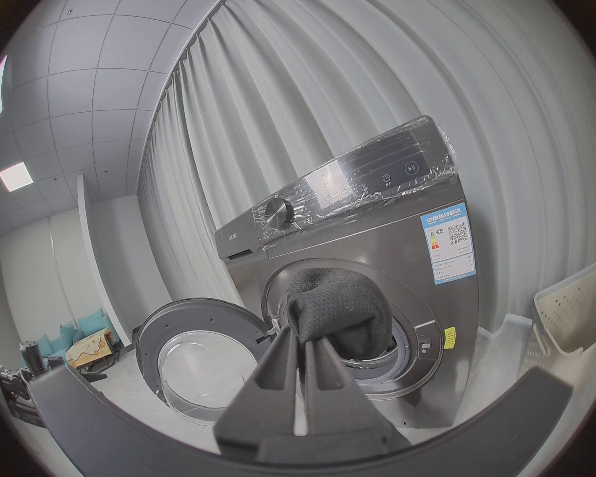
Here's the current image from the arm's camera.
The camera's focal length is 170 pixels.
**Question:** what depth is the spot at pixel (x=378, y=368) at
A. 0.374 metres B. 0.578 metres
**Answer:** A

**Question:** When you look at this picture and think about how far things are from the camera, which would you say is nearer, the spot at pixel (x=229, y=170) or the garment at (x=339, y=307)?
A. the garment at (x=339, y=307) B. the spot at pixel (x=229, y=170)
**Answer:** A

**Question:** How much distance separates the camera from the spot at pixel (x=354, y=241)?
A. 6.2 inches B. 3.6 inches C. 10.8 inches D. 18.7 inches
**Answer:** C

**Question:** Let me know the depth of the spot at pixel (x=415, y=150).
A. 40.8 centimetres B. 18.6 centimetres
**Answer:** B

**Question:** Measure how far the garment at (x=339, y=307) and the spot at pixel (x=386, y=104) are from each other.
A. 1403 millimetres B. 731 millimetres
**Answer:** B

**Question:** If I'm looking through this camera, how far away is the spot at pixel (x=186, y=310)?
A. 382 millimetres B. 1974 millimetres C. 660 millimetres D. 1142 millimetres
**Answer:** A

